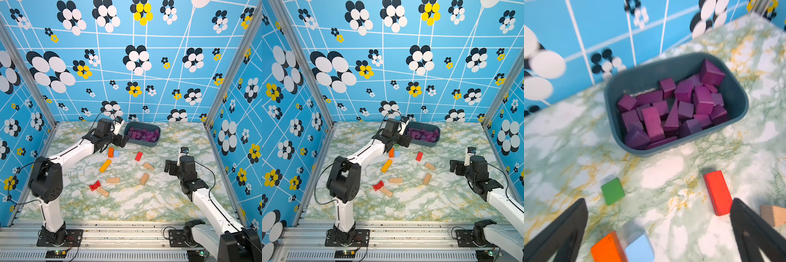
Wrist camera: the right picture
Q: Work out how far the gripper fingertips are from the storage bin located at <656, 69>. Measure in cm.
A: 26.2 cm
